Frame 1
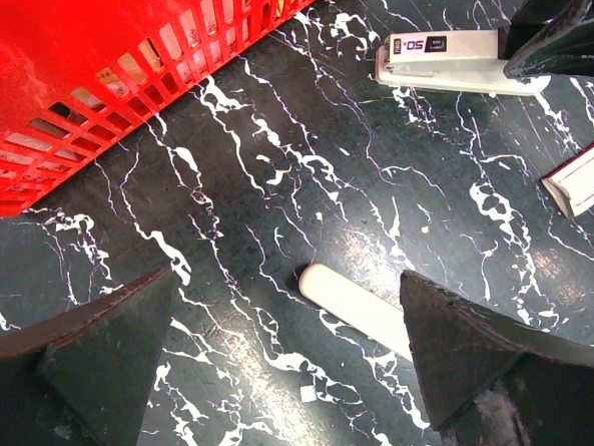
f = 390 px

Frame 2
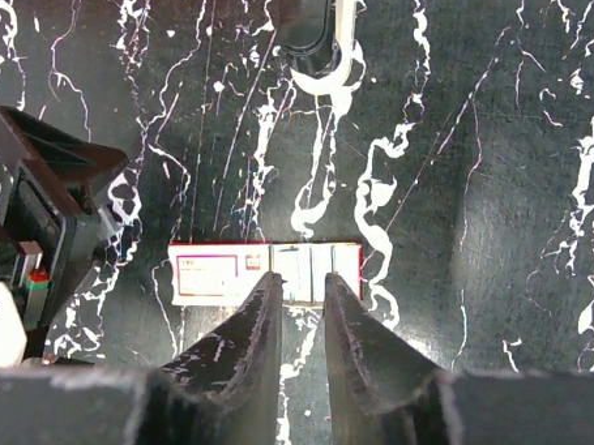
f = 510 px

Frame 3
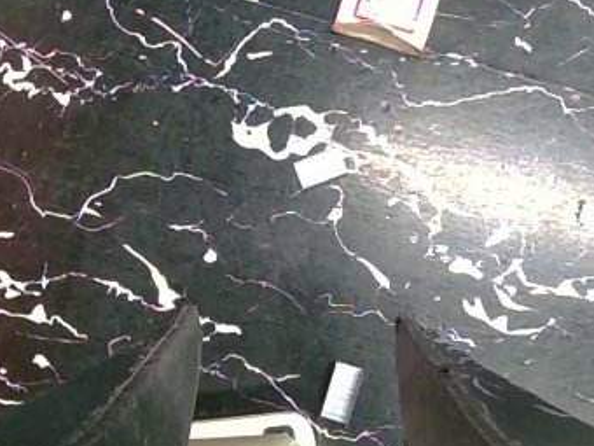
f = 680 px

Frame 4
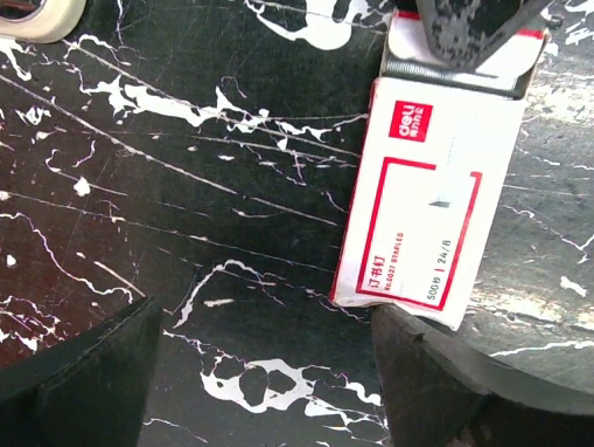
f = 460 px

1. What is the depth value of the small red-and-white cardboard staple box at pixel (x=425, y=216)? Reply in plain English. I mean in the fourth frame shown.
13.2 cm, roughly.
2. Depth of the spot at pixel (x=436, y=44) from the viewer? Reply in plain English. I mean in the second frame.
Approximately 29.7 cm.
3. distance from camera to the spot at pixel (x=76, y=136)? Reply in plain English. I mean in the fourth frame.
Somewhere near 15.8 cm.
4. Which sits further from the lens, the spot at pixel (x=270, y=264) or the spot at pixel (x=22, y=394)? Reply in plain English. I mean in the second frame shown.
That's the spot at pixel (x=270, y=264).
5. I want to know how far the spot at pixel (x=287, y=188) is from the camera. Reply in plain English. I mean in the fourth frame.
Estimated at 14.9 cm.
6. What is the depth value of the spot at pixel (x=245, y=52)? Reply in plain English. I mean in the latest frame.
Depth: 14.1 cm.
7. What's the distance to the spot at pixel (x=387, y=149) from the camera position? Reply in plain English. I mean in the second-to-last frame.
It's about 29.8 cm away.
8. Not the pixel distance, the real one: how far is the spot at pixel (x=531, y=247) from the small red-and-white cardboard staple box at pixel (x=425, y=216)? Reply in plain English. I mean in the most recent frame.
Looks like 3.6 cm.
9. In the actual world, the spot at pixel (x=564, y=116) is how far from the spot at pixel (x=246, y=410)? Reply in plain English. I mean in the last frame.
They're about 14.4 cm apart.
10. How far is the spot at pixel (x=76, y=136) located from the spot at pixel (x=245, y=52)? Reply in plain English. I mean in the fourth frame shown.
About 6.8 cm apart.
